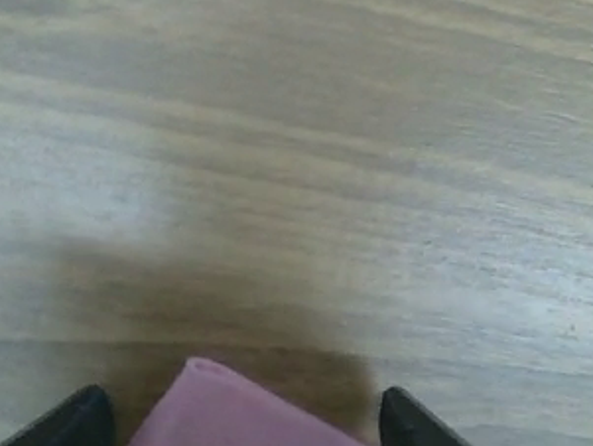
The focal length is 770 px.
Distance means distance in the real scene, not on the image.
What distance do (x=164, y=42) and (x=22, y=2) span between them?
0.026 metres

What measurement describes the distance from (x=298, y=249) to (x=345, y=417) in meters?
0.036

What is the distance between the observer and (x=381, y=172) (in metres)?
0.152

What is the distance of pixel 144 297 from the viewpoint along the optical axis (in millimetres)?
148

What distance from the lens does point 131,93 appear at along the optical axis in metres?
0.146

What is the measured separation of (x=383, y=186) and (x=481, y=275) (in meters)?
0.027

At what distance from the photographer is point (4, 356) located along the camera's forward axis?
0.480ft

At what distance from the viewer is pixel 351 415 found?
0.154 m

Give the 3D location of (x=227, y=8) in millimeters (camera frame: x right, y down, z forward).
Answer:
(-13, -39, 147)

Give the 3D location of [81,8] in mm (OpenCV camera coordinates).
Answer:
(-39, -39, 144)

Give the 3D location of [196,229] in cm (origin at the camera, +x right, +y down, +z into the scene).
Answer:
(-1.9, 0.2, 14.9)

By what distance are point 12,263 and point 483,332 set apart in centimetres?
9.4

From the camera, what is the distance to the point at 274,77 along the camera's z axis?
14.8 cm

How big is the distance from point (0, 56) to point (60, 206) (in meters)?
0.029

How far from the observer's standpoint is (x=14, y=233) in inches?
5.71

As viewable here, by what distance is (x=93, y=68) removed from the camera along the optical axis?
145 millimetres

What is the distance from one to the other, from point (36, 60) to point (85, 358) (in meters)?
0.057

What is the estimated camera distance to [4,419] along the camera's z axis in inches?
5.79
